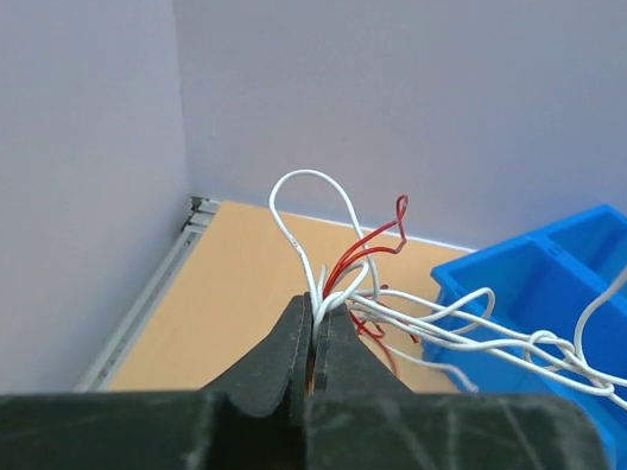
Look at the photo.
**What distance is point (x=533, y=68) from the camera at?**
50.1 cm.

**What is the direct line distance between point (x=526, y=19) and point (x=405, y=156)?**
20.1 cm.

**depth from camera for point (x=107, y=386)**
44.2 cm.

**How much more distant than point (x=140, y=353) is point (x=405, y=156)?**
12.6 cm.

**Based on this photo, what's the distance between point (x=533, y=68) and point (x=107, y=386)?**
54.8 cm.

**Report the depth value at point (x=526, y=19).**
47.4 cm.

**How far is point (x=206, y=147) from where the picture was taken?**
65.2 cm.

